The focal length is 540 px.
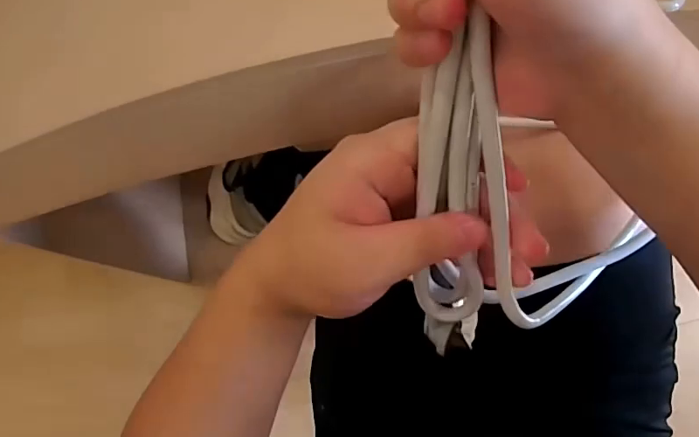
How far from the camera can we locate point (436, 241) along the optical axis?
225 millimetres

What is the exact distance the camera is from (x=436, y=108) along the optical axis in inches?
8.03

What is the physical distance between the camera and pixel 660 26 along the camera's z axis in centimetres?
14.3

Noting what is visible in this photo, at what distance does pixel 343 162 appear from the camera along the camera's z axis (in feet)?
0.759

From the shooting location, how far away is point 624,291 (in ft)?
1.270

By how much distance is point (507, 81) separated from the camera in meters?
0.183

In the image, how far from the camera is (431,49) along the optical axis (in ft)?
0.582
